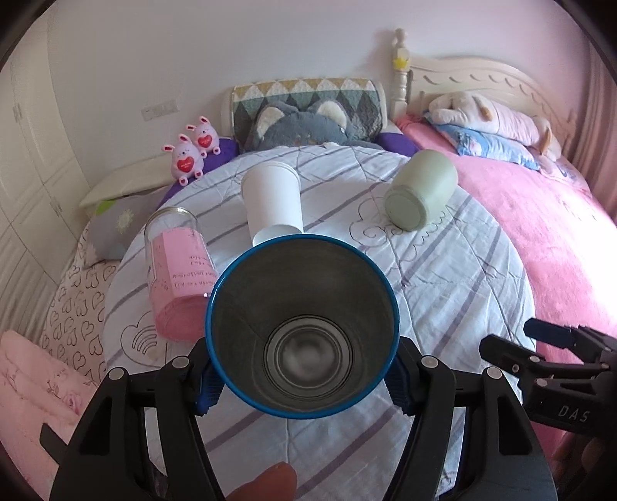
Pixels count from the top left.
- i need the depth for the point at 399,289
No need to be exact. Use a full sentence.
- The point at 399,289 lies at roughly 0.21 metres from the camera.
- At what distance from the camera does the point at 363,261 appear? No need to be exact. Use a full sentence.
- Along the camera's viewing axis, the point at 363,261 is 0.09 metres out.
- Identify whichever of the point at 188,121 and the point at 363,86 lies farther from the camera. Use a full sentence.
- Between the point at 188,121 and the point at 363,86, the object deeper in the scene is the point at 188,121.
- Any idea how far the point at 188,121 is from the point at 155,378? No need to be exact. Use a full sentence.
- From the point at 188,121 to the point at 155,378 it is 1.40 metres.
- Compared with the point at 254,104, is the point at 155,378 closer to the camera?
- yes
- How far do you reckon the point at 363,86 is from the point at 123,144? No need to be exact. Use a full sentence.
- Going straight from the point at 363,86 to the point at 123,144 covers 1.47 metres.
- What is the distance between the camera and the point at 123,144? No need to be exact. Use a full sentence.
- The scene depth at the point at 123,144 is 1.11 metres.
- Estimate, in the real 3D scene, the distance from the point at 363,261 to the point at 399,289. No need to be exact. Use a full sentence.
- Measured point to point, the point at 363,261 and the point at 399,289 are 0.14 metres apart.
